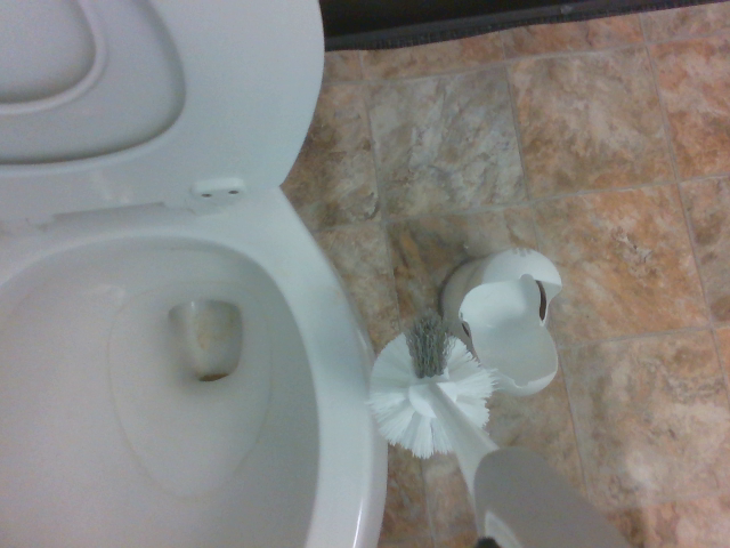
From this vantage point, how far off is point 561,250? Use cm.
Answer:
92.5 centimeters
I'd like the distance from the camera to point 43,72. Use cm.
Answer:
39.3 centimeters
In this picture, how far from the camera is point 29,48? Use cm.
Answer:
37.4 centimeters
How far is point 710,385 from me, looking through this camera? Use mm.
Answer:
888 millimeters
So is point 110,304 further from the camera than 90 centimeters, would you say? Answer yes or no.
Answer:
no
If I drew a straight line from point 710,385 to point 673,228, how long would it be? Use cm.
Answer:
20.7 centimeters
